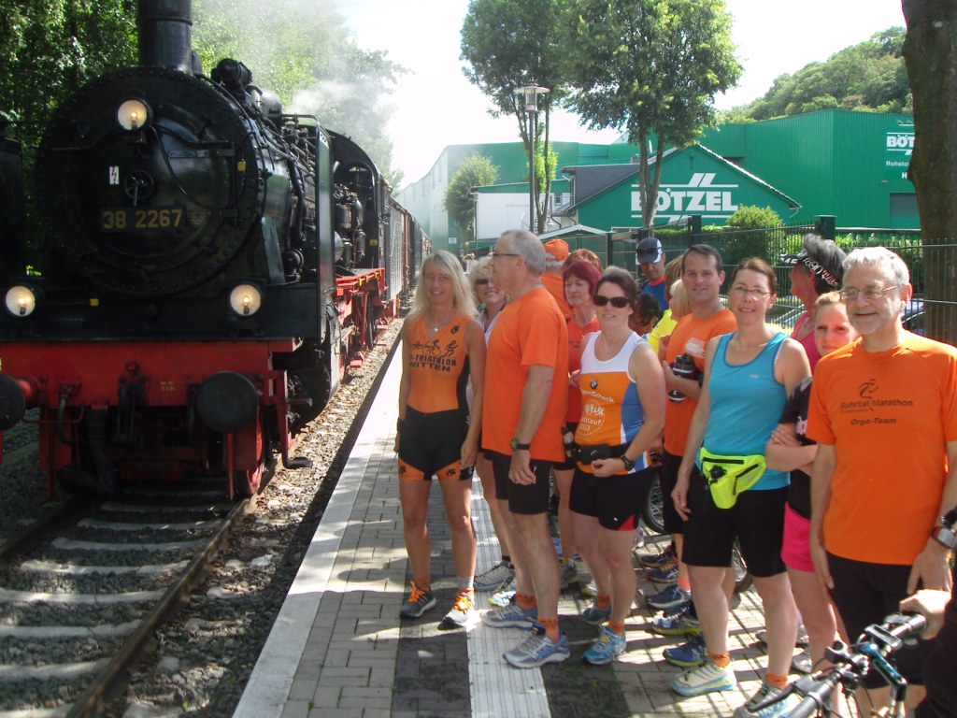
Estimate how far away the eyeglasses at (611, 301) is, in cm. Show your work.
Opposite edges: (593, 300), (629, 302)
Physical span across the view ≈ 15.1 cm
Span in the image = √((629 − 593)² + (302 − 300)²) = 36 px
Focal length ≈ 1020 px
Depth = focal length × physical span ÷ span in the image = 1020 × 15.1 ÷ 36 = 427.8 cm
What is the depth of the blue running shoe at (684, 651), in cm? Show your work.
Opposite edges: (665, 661), (705, 642)
Physical span across the view ≈ 18.7 cm
Span in the image = √((705 − 665)² + (661 − 642)²) = 44 px
Depth = focal length × physical span ÷ span in the image = 1020 × 18.7 ÷ 44 = 433.5 cm
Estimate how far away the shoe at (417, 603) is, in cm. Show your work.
Opposite edges: (427, 586), (414, 619)
Physical span across the view ≈ 17.0 cm
Span in the image = √((427 − 414)² + (619 − 586)²) = 35 px
Depth = focal length × physical span ÷ span in the image = 1020 × 17.0 ÷ 35 = 495.4 cm
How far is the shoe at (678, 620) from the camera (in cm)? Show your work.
Opposite edges: (654, 632), (697, 615)
Physical span across the view ≈ 20.9 cm
Span in the image = √((697 − 654)² + (632 − 615)²) = 46 px
Depth = focal length × physical span ÷ span in the image = 1020 × 20.9 ÷ 46 = 463.4 cm
